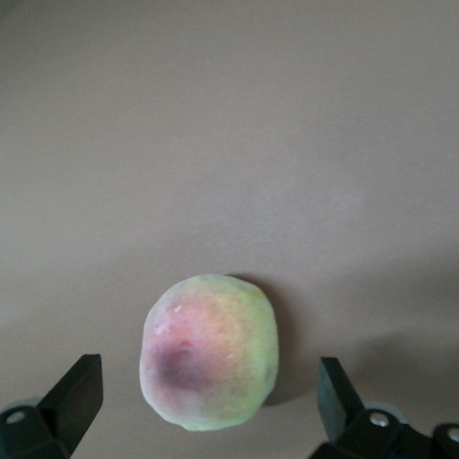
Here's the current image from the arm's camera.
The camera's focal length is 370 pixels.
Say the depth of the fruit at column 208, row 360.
165 millimeters
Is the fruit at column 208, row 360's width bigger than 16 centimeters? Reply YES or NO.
NO
